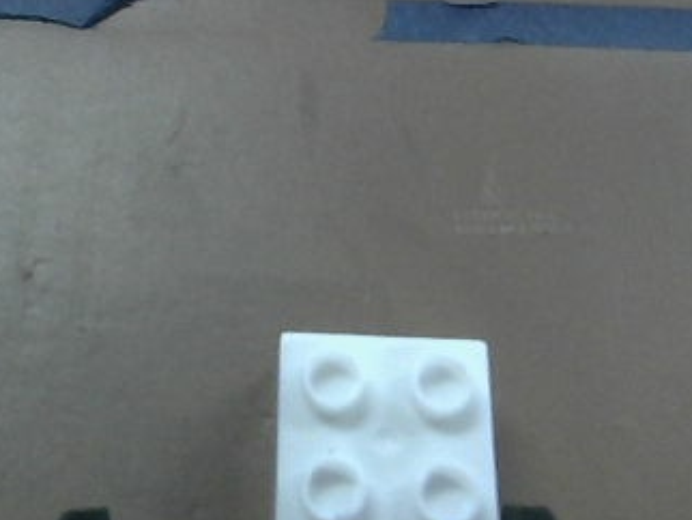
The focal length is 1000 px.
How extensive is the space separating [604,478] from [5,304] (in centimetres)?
10.6

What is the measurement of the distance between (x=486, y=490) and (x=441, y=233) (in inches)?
2.07

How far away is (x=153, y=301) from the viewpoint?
17.6 centimetres

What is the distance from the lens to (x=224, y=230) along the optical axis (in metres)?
0.182

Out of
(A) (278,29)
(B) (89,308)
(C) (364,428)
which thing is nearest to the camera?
(C) (364,428)

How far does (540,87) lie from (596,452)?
0.070 metres

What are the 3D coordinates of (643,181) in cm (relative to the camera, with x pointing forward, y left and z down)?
(19.4, -5.5, -1.5)

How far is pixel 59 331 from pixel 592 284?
9.5 centimetres

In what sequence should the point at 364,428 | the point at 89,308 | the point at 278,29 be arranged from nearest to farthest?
the point at 364,428 → the point at 89,308 → the point at 278,29

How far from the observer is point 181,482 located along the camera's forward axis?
0.165 m

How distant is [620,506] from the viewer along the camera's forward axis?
17.1cm

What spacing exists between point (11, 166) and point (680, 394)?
0.412ft

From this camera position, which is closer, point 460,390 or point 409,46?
point 460,390

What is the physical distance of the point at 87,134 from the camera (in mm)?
186

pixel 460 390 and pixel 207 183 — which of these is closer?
pixel 460 390

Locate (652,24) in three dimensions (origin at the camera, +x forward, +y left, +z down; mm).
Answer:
(207, -61, -48)

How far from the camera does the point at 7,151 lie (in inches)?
7.22

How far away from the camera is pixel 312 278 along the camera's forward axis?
7.09 inches

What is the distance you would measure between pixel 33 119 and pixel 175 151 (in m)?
0.029

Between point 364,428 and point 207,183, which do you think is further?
point 207,183

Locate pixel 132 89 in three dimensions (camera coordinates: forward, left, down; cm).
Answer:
(19.1, 4.2, -3.3)

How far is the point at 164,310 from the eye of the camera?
0.175 meters

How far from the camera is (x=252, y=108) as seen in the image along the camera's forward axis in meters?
0.192
